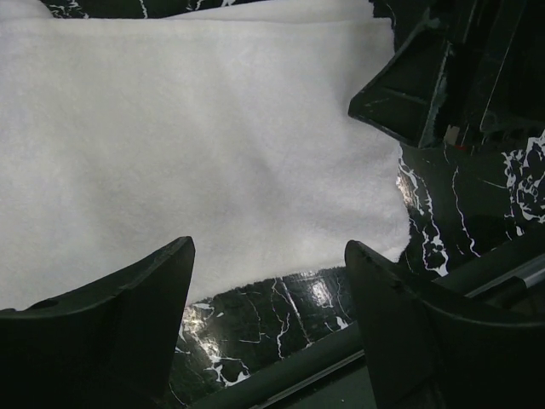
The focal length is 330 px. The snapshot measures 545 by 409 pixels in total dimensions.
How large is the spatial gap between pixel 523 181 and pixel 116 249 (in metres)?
0.352

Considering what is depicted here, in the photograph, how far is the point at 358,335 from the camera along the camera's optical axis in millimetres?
303

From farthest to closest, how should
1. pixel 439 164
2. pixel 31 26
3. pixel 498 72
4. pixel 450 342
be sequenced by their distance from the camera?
pixel 439 164
pixel 31 26
pixel 498 72
pixel 450 342

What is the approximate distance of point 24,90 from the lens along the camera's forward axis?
0.698 ft

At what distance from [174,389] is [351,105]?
0.271m

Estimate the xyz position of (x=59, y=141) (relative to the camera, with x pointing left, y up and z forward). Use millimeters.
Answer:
(140, 44, 215)

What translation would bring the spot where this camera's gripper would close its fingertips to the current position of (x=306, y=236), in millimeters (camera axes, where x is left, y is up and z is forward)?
(-26, -2, 102)

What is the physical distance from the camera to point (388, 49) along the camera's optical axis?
255 millimetres

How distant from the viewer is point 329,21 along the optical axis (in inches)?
9.63

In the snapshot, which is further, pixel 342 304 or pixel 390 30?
pixel 342 304

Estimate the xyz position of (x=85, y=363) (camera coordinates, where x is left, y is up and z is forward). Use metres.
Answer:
(0.038, -0.031, 0.066)

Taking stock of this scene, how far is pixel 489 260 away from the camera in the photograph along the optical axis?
31.0 cm

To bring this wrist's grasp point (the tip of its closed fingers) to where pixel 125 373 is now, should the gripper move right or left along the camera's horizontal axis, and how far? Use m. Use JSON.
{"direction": "left", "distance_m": 0.036}

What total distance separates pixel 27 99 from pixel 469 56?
258 millimetres

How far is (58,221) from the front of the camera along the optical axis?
216 mm

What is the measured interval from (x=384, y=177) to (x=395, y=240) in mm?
50

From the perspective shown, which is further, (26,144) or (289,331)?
(289,331)

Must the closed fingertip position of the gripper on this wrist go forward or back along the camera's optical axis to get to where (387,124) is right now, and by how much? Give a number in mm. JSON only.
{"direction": "forward", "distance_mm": 46}

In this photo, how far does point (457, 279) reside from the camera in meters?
0.308

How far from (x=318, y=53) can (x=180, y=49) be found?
0.325 feet

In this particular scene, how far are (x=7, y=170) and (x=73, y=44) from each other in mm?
92

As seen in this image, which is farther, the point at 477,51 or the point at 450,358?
the point at 477,51

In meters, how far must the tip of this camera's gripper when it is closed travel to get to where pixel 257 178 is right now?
0.104

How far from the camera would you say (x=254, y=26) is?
234mm

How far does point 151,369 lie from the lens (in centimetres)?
10.1

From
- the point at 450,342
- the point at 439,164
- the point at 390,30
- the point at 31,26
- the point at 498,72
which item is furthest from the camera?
the point at 439,164

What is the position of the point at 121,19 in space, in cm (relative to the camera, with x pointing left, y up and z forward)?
(10.3, 12.8, 22.3)
